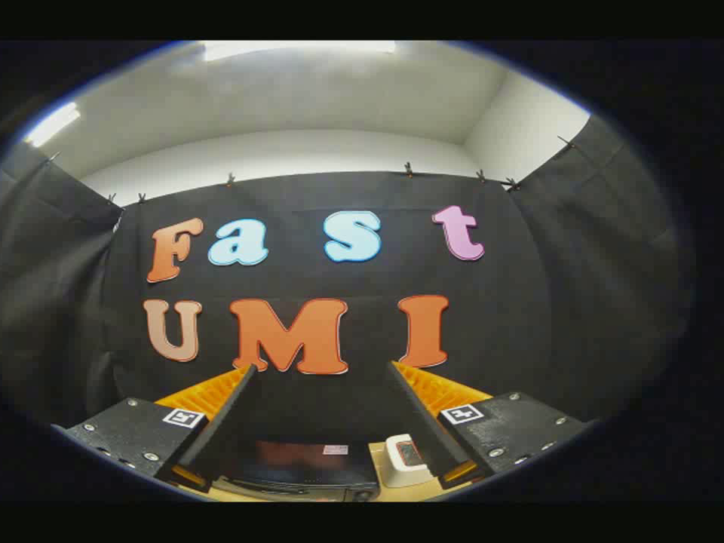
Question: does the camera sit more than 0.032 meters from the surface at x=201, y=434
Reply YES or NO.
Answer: YES

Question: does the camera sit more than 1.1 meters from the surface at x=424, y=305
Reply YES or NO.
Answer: NO

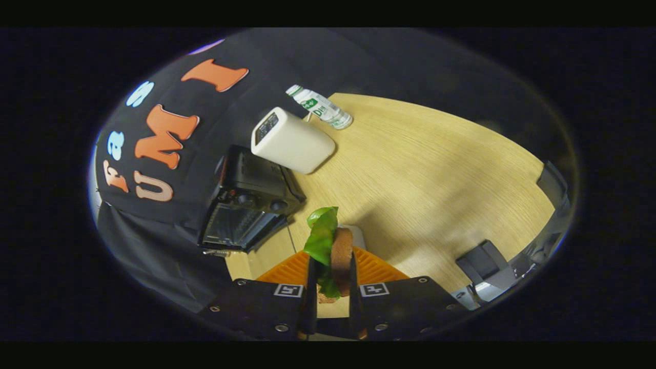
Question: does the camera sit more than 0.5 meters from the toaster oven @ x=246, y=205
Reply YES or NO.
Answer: NO

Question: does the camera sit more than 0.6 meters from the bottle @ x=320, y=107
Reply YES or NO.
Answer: NO

